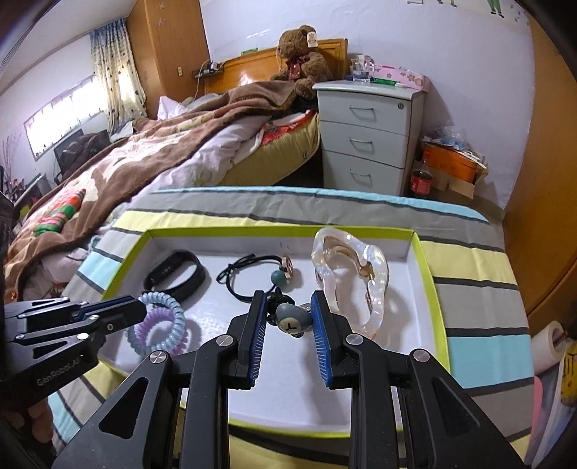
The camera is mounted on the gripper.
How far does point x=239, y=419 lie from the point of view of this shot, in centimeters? 10.8 centimeters
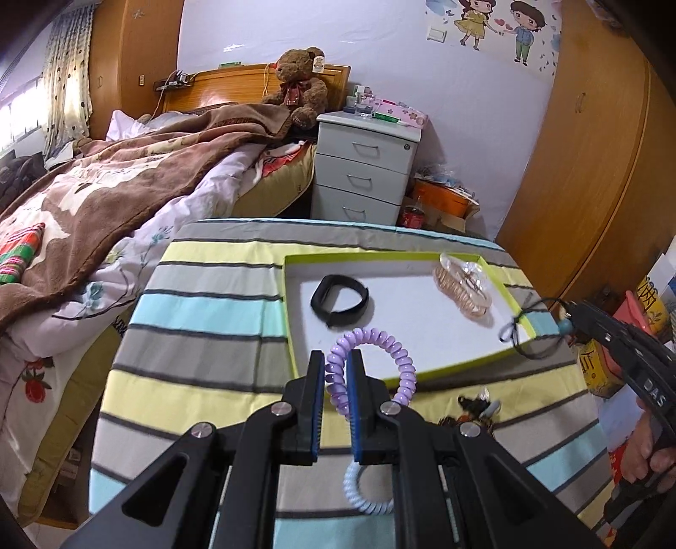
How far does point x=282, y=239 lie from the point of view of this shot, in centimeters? 34.6 centimeters
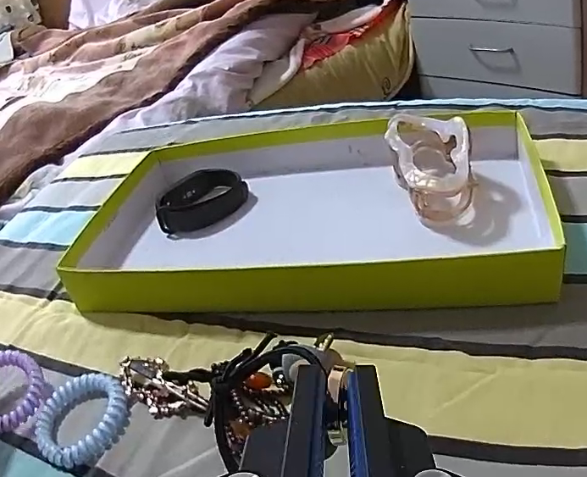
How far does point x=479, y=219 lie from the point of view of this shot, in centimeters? 28.6 centimeters
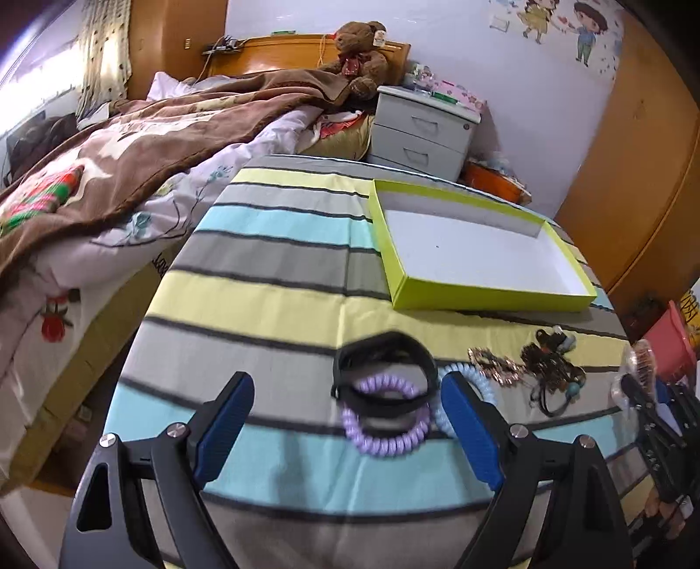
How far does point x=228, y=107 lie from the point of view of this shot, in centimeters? 76.9 centimeters
